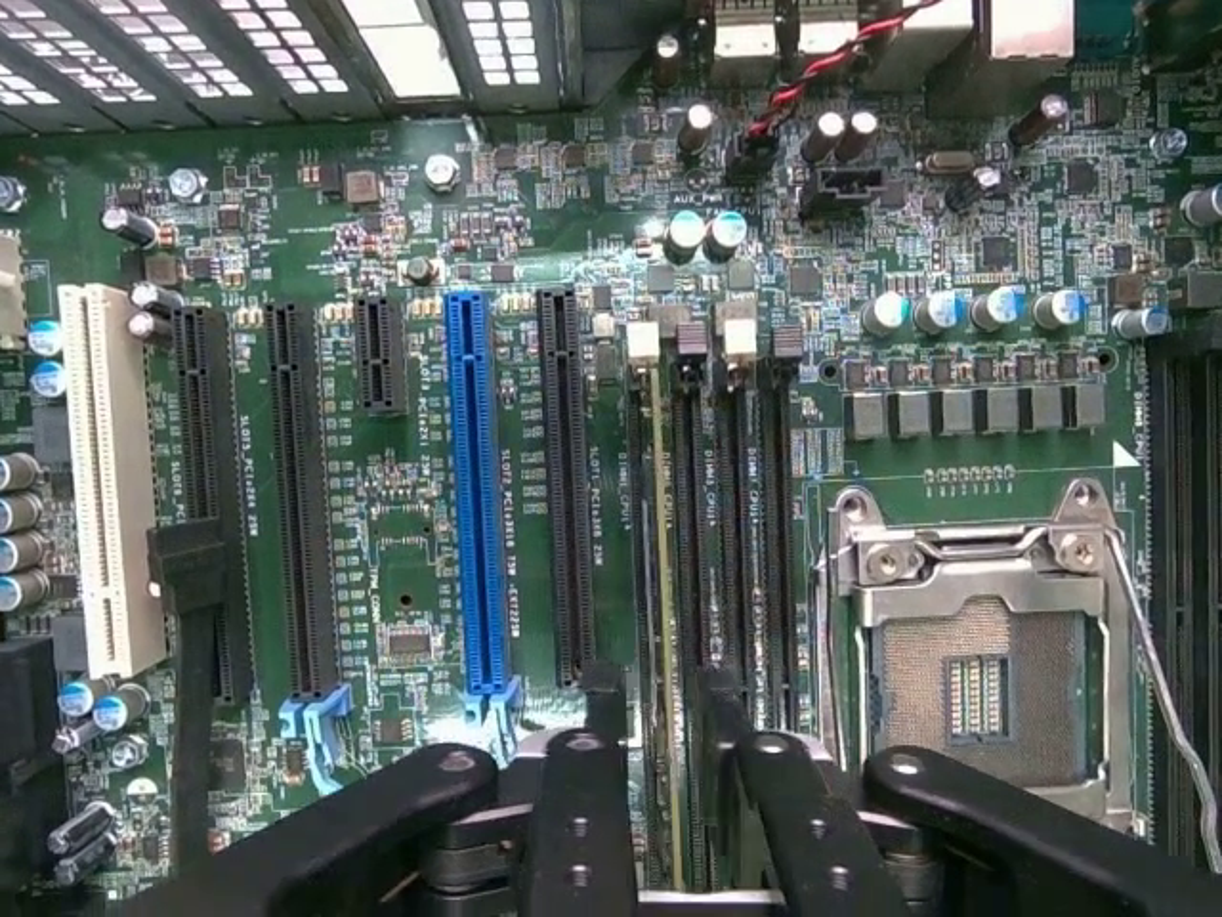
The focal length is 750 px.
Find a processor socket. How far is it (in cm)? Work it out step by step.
Position in the image: (974, 669)
Endpoints: (827, 653), (1129, 653)
Span in pixels = 1129 - 827 = 302 px
Actual span ≈ 7.4 cm
Depth = focal length × actual span / span in pixels = 750 × 7.4 / 302 = 18.4 cm
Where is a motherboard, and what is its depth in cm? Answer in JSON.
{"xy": [411, 554], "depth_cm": 17.7}
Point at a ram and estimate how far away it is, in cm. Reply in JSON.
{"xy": [663, 554], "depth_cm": 17.2}
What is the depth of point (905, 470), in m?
0.178
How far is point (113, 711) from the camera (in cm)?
17.0
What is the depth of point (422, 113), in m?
0.172
